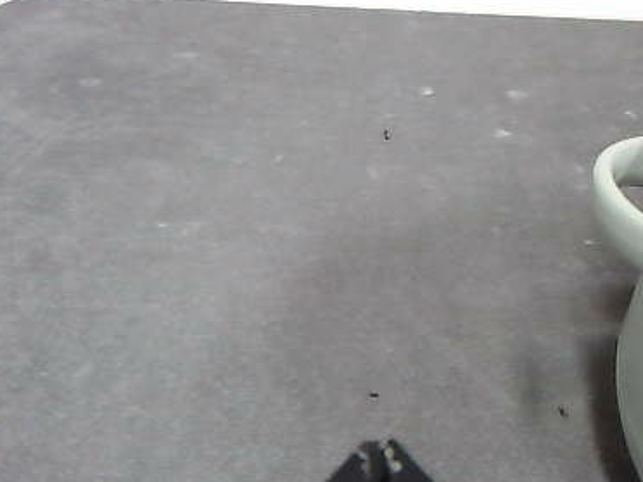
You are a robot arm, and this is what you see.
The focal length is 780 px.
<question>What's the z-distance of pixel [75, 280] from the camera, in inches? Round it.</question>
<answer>approximately 14 inches</answer>
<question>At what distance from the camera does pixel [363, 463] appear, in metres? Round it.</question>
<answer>approximately 0.12 metres</answer>
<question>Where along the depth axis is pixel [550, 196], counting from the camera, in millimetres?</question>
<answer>approximately 433 millimetres</answer>
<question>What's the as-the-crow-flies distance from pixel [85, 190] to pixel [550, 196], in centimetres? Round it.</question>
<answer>approximately 25 centimetres</answer>
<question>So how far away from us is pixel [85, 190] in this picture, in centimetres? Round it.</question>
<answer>approximately 44 centimetres</answer>
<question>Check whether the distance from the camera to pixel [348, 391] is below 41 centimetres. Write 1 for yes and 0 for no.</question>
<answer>1</answer>
